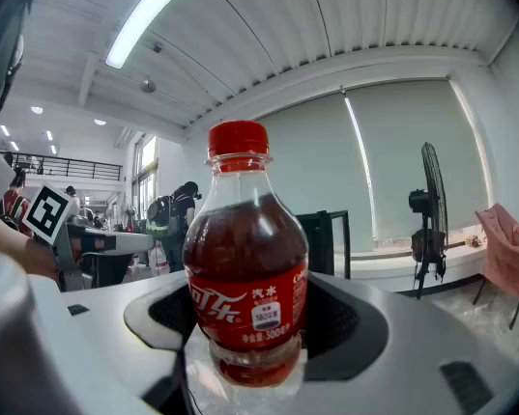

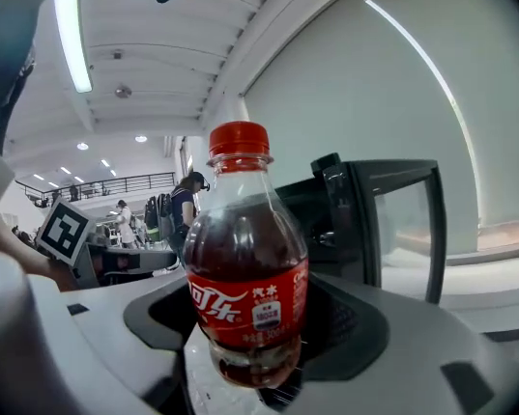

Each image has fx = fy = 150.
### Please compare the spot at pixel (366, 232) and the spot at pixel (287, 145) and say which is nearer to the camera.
The spot at pixel (366, 232).

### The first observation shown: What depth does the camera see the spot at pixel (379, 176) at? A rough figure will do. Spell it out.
One hundred thirty-six centimetres.

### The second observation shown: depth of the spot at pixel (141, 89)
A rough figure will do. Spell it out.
One hundred twenty-nine centimetres.

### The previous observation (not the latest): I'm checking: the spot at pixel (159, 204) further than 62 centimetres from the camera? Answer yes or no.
Yes.

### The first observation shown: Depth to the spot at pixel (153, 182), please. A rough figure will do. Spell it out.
Three hundred seventy-nine centimetres.

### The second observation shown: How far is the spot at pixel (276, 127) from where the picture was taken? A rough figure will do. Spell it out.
One hundred thirty-six centimetres.

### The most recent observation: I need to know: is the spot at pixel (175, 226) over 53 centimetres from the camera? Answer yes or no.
Yes.

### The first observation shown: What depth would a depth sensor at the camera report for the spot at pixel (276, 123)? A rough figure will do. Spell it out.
One hundred ninety-one centimetres.

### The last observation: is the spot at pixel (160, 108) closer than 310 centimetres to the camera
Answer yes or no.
Yes.

